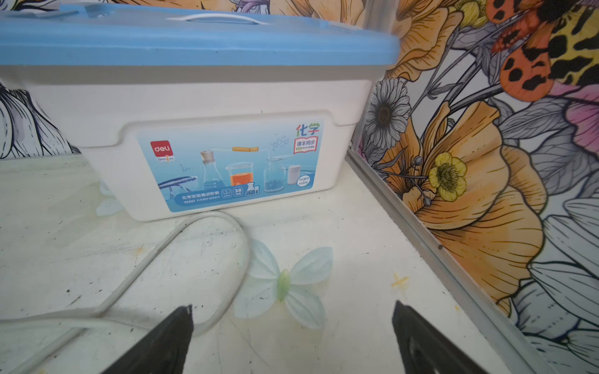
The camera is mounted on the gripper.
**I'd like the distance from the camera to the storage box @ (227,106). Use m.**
Roughly 0.183 meters from the viewpoint.

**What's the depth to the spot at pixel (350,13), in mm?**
About 365 millimeters from the camera.

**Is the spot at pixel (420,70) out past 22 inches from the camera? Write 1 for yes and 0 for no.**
0

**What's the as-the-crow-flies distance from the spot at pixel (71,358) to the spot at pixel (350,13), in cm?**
Somewhere around 53.4 centimeters.

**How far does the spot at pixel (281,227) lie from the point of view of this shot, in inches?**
10.3 inches from the camera.

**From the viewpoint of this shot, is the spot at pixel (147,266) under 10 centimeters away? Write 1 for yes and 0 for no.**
0

